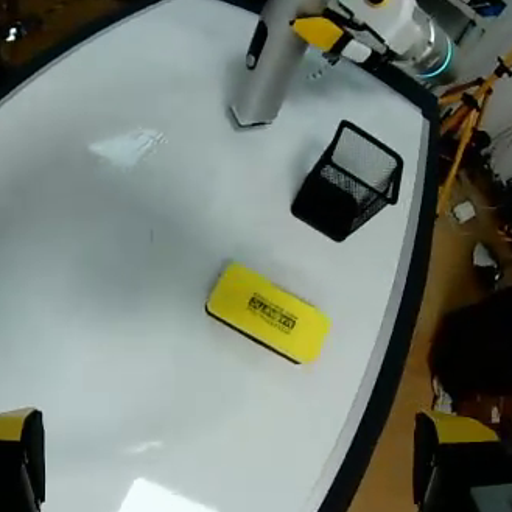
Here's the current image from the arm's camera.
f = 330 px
> If the basket at [349, 178] were dragged vertically to the bottom of the photo, would the bottom-left quarter contain it?
No.
> Suppose the basket at [349, 178] gets nudged to the left in the picture; would it end up more centred?
Yes.
